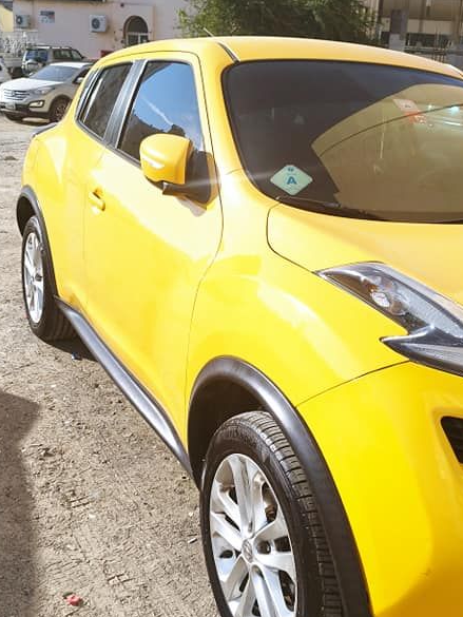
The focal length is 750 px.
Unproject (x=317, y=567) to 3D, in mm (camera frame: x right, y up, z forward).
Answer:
(201, -602, 1735)

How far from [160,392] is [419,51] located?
71599 mm

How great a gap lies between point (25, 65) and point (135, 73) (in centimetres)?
2545

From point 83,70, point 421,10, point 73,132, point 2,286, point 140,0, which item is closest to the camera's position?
point 73,132

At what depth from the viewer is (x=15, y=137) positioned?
1534cm

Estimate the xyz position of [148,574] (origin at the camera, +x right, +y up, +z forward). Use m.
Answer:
(-0.28, -0.91, 2.58)

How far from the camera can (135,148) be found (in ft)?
10.3

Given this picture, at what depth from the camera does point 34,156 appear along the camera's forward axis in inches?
175

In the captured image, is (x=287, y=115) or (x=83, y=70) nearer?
(x=287, y=115)

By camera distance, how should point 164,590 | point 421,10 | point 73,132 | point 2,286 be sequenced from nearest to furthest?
point 164,590
point 73,132
point 2,286
point 421,10

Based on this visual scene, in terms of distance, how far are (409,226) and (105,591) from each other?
1542mm

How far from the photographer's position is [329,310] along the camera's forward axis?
1809 mm

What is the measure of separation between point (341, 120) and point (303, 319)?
1206mm

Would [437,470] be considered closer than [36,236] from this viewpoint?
Yes

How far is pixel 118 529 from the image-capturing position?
111 inches

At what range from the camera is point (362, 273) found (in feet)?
6.33

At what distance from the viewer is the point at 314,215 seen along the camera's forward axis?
2281 millimetres

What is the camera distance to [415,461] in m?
1.52

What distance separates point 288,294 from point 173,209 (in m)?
0.83

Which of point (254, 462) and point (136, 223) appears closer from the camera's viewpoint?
point (254, 462)

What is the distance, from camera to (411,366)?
5.30 feet

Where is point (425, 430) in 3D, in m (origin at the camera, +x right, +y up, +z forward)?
(0.40, -0.25, 1.53)

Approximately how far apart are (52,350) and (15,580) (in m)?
2.02
